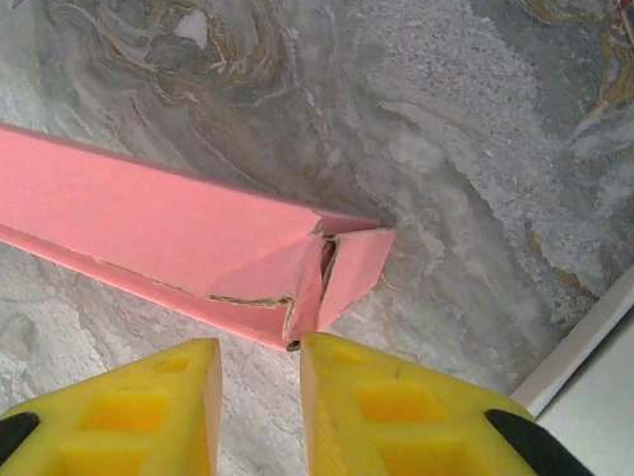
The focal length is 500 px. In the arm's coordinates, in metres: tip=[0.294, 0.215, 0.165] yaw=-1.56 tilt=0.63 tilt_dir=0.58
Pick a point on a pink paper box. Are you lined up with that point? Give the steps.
Pink paper box: pixel (267, 268)
Where the gripper would land if lowered straight down: (279, 344)
Error right in the image ≈ -0.003 m
Error up in the image ≈ 0.015 m
Image right, in the arm's axes = (cos(yaw), sin(yaw)) = (cos(-1.56), sin(-1.56)) = (0.011, -1.000)
Image up, in the arm's axes = (-sin(yaw), cos(yaw)) = (1.000, 0.011)
Move = error right × image right + error up × image up = -0.003 × (0.011, -1.000) + 0.015 × (1.000, 0.011) = (0.015, 0.003) m
Goal = tip + move = (0.294, 0.215) + (0.015, 0.003) = (0.309, 0.218) m
Length of the move = √(0.015² + 0.003²) = 0.015 m
Lined up (within 0.02 m)? 0.015 < 0.02, so yes
